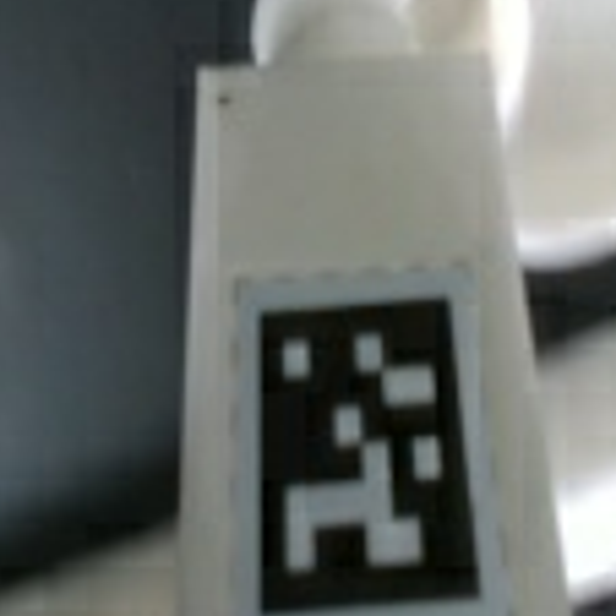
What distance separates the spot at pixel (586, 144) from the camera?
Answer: Estimated at 18.8 centimeters.
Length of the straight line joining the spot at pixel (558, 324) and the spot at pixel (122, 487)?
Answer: 12.0 centimeters
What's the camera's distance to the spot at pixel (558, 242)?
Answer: Roughly 17.9 centimeters from the viewpoint.
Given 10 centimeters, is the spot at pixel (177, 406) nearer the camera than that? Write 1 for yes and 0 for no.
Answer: 0
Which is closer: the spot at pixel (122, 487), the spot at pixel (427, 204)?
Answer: That would be the spot at pixel (427, 204).
